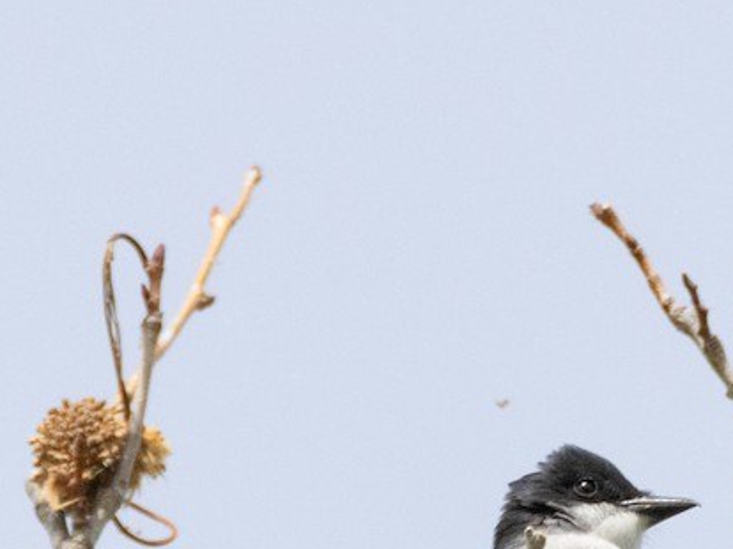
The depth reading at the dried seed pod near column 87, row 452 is 4.1 feet.
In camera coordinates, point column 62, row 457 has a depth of 4.1 feet.
